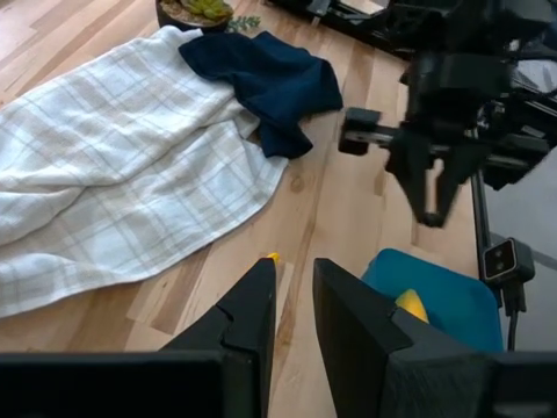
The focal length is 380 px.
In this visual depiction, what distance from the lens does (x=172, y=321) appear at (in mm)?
330

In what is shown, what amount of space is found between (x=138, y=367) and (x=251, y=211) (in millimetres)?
386

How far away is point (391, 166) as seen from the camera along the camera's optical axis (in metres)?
0.381

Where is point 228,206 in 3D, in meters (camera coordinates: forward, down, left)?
(0.416, -0.003, 0.056)

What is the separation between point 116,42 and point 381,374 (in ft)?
1.896

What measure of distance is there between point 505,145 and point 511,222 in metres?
1.403

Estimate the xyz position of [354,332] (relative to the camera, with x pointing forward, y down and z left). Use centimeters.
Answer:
(7.2, 2.4, -1.5)

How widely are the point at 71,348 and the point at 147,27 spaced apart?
469mm

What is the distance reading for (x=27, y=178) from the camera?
0.326 m

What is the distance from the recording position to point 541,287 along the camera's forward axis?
177.0 centimetres

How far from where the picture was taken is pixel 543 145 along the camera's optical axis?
78.1cm

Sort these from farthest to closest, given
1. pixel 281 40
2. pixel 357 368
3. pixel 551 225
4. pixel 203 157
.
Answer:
1. pixel 551 225
2. pixel 281 40
3. pixel 203 157
4. pixel 357 368

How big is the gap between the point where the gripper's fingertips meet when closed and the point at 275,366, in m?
0.257

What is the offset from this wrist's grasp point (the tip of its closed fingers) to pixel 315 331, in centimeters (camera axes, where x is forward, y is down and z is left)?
(25.7, 9.9, -2.9)

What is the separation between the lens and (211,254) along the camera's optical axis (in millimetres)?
379

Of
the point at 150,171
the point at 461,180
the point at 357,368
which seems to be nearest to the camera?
the point at 357,368

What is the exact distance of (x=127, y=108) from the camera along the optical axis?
430 mm

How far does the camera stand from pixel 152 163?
1.342 ft

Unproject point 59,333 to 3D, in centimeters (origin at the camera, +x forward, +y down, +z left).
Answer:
(29.7, 10.2, 17.8)

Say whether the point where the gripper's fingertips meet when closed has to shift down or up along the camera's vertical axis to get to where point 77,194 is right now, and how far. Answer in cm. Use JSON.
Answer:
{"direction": "up", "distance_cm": 3.4}

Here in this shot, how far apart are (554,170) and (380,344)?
9.560 ft

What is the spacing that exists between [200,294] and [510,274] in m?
0.343

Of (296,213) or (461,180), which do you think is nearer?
(461,180)

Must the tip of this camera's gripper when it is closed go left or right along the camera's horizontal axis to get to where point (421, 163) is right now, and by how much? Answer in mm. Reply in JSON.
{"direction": "right", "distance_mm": 123}

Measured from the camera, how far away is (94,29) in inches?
20.42

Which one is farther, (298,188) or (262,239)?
(298,188)

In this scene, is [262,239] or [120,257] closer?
[120,257]
